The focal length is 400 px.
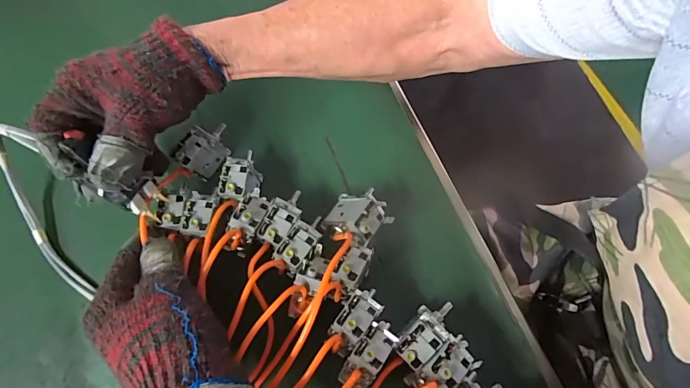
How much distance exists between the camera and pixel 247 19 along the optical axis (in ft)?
1.039

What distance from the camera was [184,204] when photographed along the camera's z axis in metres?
0.343

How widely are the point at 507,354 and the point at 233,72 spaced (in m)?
0.328

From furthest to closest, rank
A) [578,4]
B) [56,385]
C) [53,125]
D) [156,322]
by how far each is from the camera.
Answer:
1. [56,385]
2. [53,125]
3. [156,322]
4. [578,4]

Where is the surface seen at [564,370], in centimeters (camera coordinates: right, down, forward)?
(19.7, 15.9, 36.0)

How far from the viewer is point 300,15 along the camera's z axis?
31.7 cm

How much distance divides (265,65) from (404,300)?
23.1 centimetres

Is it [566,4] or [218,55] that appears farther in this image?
[218,55]

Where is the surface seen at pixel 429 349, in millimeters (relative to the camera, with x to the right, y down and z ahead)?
(63, 115, 298)

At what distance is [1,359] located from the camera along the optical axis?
35.1 centimetres

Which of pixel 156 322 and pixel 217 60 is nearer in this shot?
pixel 156 322

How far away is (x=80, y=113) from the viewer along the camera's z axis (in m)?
0.301

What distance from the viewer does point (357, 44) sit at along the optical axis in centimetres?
32.2

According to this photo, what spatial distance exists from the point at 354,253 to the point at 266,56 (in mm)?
175

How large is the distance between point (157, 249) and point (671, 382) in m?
0.348

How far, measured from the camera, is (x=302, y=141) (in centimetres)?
41.7

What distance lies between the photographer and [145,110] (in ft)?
0.959

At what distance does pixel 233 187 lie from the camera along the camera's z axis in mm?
348

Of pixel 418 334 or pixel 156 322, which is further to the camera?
pixel 418 334

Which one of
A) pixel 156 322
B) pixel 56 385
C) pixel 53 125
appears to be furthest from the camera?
pixel 56 385

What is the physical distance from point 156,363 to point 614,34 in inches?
13.27

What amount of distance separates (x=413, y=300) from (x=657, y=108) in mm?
221

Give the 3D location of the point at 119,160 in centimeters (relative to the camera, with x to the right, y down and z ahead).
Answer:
(-16.7, -2.5, 29.7)
